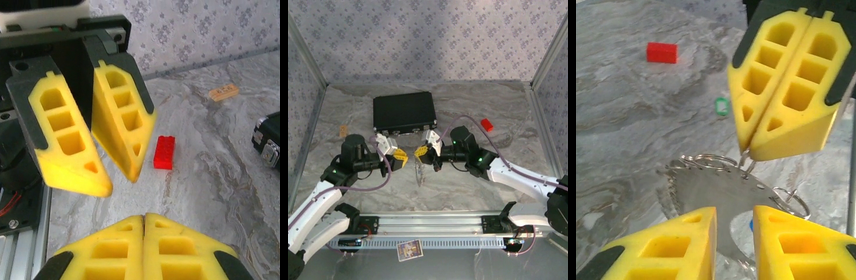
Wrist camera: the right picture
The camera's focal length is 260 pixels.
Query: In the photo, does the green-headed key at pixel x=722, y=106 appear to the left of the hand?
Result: Yes.
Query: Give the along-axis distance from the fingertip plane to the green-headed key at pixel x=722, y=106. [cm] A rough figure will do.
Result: 36
